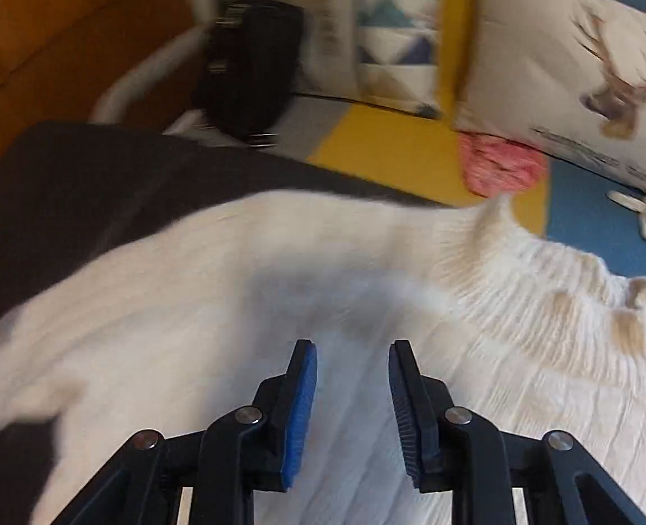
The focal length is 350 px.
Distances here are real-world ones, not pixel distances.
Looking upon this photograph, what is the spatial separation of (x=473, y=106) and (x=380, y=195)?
39.6cm

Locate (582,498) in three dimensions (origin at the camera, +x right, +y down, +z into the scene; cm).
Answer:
(5.4, 5.2, 4.4)

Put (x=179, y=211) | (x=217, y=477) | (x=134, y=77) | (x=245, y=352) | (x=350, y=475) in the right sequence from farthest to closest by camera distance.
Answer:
(x=134, y=77)
(x=179, y=211)
(x=245, y=352)
(x=350, y=475)
(x=217, y=477)

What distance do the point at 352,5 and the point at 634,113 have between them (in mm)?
478

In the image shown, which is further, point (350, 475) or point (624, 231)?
point (624, 231)

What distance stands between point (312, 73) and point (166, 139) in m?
0.367

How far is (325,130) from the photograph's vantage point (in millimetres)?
581

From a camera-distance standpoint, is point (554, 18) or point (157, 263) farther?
point (554, 18)

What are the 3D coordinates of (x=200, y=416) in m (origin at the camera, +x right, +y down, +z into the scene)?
(-0.061, 0.074, 0.148)

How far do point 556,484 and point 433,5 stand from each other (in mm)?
601

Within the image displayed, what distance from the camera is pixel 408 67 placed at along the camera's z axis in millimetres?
492

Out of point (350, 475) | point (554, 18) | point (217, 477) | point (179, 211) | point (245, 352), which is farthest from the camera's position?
point (554, 18)

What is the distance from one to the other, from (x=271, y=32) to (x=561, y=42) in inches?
17.80

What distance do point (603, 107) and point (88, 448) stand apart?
658 mm

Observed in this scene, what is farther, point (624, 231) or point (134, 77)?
point (134, 77)

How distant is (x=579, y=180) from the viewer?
424 millimetres

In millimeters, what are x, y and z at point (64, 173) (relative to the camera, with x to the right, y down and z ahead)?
(-346, -113, 347)

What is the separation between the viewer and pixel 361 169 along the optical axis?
0.513 metres

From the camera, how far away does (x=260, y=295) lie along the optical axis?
18.3 centimetres

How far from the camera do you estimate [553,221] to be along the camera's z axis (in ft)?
1.307

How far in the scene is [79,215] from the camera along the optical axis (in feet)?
0.928

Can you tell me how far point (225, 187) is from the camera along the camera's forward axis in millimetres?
251

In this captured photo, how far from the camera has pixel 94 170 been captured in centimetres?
32.6
